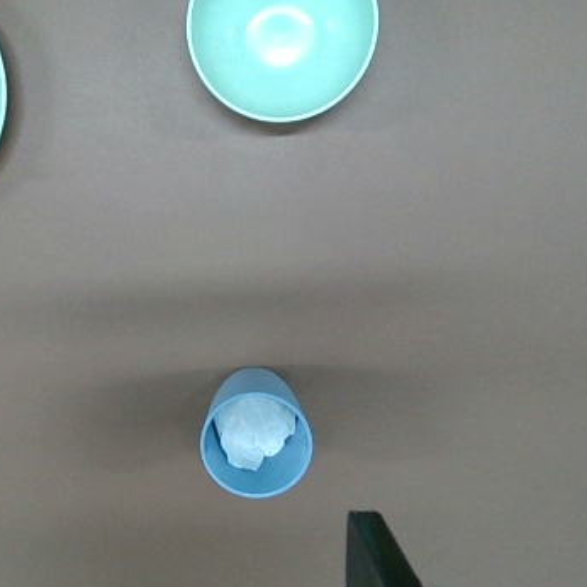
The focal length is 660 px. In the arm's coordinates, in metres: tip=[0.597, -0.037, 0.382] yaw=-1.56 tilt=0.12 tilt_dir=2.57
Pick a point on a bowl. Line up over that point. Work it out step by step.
Bowl: pixel (284, 16)
Going straight down, the gripper lands at: (215, 265)
Gap right in the picture ≈ 0.055 m
Gap up in the picture ≈ 0.194 m
Picture right, in the arm's axes = (cos(yaw), sin(yaw)) = (cos(-1.56), sin(-1.56)) = (0.011, -1.000)
Picture up, in the arm's axes = (-sin(yaw), cos(yaw)) = (1.000, 0.011)
Move = gap right * picture right + gap up * picture up = 0.055 * (0.011, -1.000) + 0.194 * (1.000, 0.011) = (0.195, -0.053) m
Target = tip + move = (0.597, -0.037) + (0.195, -0.053) = (0.792, -0.090) m
Length of the move = sqrt(0.195^2 + (-0.053)^2) = 0.202 m
Lined up before the move (within 0.02 m)? 0.202 >= 0.02, so no
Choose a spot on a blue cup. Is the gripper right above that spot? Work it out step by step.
Blue cup: pixel (284, 469)
Going straight down, the gripper lands at: (215, 265)
Gap right in the picture ≈ 0.052 m
Gap up in the picture ≈ -0.141 m
Picture right, in the arm's axes = (cos(yaw), sin(yaw)) = (cos(-1.56), sin(-1.56)) = (0.011, -1.000)
Picture up, in the arm's axes = (-sin(yaw), cos(yaw)) = (1.000, 0.011)
Move = gap right * picture right + gap up * picture up = 0.052 * (0.011, -1.000) + (-0.141) * (1.000, 0.011) = (-0.140, -0.054) m
Target = tip + move = (0.597, -0.037) + (-0.140, -0.054) = (0.457, -0.091) m
Length of the move = sqrt((-0.140)^2 + (-0.054)^2) = 0.150 m
Lined up (within 0.02 m)? 0.150 >= 0.02, so no
